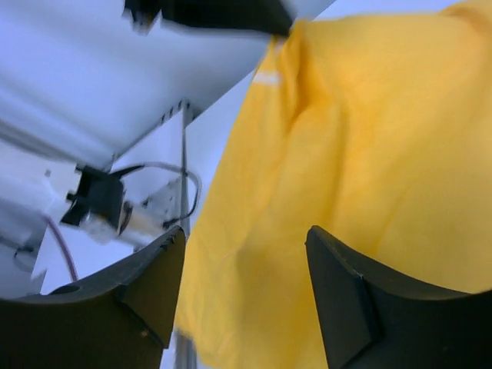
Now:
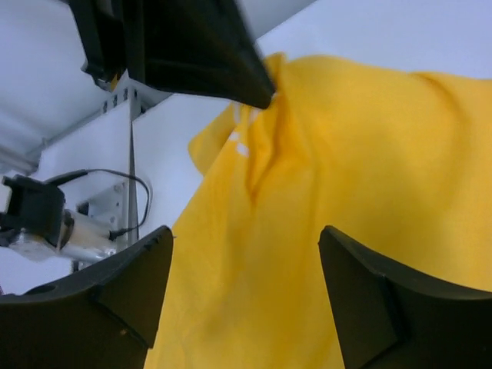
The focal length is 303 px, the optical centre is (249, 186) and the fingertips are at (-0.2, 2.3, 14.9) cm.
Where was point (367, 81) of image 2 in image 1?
[397, 20]
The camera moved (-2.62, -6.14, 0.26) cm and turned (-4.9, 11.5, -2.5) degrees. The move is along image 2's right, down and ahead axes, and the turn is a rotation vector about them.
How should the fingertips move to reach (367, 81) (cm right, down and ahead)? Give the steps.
Match in image 1: (397, 20)
Lens distortion: small
With the camera's turn undone = (397, 20) rotated by (4.9, -11.5, 2.5) degrees = (340, 4)
Parallax in y = 4 - 81 = -77 px
Pixels from centre = 4 - 186 = -182 px
Depth = (focal length × move down - pixels from centre × move ahead) / parallax = (303 × (-6.14) - (-182) × 0.26) / (-77) = (-1860.42 - (-47.32)) / (-77) = -1813.1 / (-77) = 23.5 cm
Right of the camera = (x - centre x) × depth / focal length = (367 - 249) × 23.5 / 303 = 9.2 cm
Down from the camera = (y - centre y) × depth / focal length = (81 - 186) × 23.5 / 303 = -8.1 cm
Offset = (right, down, depth) - fingertips = (9.2, -8.1, 23.5) - (-0.2, 2.3, 14.9) = (9.4, -10.4, 8.6) cm
Between the fingers? no
